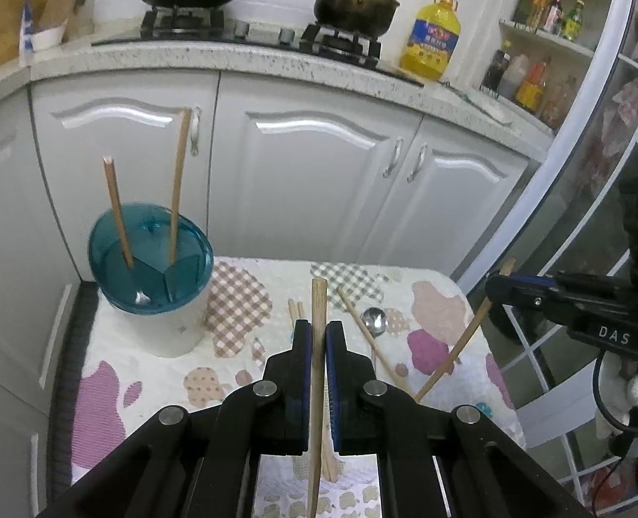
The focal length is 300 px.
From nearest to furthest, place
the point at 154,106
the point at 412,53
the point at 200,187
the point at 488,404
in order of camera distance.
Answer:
the point at 488,404, the point at 154,106, the point at 200,187, the point at 412,53

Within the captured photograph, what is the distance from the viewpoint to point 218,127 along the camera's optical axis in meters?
0.547

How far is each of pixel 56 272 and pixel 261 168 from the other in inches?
25.90

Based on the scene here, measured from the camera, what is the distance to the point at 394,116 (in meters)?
0.592

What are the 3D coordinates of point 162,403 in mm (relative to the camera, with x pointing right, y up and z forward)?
(-167, -155, 265)

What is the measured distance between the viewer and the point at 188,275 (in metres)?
0.283

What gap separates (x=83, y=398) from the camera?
23.2 centimetres

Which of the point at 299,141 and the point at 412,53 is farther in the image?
the point at 412,53

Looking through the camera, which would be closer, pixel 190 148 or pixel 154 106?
pixel 154 106

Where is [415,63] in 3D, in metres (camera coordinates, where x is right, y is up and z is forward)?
(0.352, 0.708, 0.885)

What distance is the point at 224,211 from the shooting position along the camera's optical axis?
70.8 centimetres

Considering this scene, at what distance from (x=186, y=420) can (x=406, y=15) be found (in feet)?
4.138

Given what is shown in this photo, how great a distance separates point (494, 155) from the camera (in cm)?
70.7

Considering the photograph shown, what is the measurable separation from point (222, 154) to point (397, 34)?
84.6 centimetres

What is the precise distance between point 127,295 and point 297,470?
0.815 feet

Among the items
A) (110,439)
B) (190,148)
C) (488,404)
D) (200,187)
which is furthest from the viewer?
(200,187)

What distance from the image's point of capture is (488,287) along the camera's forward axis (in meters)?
0.181

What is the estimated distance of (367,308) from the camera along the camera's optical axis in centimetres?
43.6

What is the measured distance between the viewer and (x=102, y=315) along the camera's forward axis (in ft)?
1.010

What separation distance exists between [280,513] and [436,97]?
2.510 feet

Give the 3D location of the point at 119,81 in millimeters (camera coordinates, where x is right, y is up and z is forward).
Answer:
(-382, 341, 410)

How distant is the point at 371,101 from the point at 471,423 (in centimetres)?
62.3

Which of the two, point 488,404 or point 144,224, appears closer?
point 144,224
